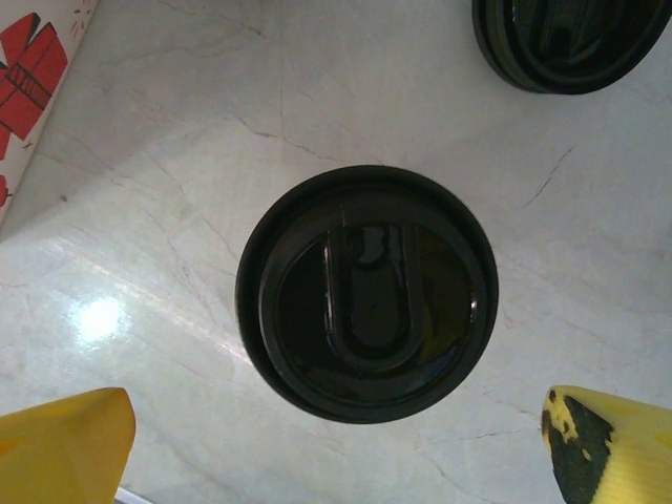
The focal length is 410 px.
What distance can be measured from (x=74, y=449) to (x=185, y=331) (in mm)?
180

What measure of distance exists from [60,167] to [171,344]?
0.392ft

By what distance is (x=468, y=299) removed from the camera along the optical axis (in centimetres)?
13.0

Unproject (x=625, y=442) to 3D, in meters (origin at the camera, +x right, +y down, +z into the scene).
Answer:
(0.049, 0.032, 0.068)

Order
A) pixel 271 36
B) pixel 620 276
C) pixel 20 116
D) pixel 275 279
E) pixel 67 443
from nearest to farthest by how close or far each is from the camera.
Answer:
pixel 67 443 < pixel 275 279 < pixel 20 116 < pixel 271 36 < pixel 620 276

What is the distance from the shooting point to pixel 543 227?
0.822 ft

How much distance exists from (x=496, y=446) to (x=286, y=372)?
21.3 cm

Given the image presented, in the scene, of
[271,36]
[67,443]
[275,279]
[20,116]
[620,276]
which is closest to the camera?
[67,443]

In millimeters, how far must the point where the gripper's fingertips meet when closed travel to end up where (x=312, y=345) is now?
37

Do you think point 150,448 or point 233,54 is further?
point 150,448

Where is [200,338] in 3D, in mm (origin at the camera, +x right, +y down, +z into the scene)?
(-80, 52, 251)

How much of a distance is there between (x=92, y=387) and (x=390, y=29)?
10.81 inches

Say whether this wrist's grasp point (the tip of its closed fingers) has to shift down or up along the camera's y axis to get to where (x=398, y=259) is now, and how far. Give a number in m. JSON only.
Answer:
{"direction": "up", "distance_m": 0.033}

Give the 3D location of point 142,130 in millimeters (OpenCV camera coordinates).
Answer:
(-105, -68, 229)

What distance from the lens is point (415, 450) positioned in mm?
272

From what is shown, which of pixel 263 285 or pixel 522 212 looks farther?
pixel 522 212

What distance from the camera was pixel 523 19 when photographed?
0.202 metres

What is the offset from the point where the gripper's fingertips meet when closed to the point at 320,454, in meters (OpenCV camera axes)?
(-0.008, 0.096, 0.175)

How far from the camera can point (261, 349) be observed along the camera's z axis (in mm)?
132

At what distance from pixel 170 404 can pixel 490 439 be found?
210mm

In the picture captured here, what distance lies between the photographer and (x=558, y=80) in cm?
20.1

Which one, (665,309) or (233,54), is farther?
(665,309)

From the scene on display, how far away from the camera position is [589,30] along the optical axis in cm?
21.1

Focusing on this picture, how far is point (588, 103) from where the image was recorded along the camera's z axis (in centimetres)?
23.9

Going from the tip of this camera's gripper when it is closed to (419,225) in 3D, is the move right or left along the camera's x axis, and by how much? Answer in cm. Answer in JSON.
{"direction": "right", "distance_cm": 2.5}

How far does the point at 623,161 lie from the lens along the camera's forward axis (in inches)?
9.70

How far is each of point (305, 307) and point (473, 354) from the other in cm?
5.8
